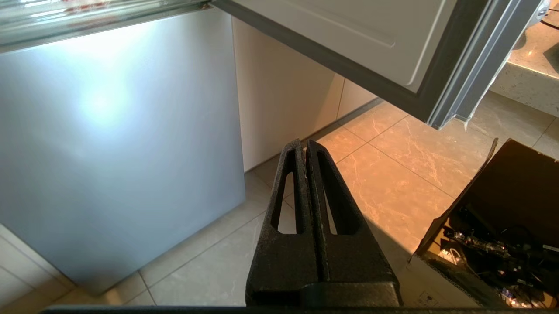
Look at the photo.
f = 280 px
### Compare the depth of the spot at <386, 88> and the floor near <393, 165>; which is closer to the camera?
spot at <386, 88>

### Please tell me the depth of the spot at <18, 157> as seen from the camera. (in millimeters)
552

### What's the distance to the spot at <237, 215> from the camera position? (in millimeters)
1168

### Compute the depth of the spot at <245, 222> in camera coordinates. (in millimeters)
1151

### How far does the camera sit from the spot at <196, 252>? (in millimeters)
1051

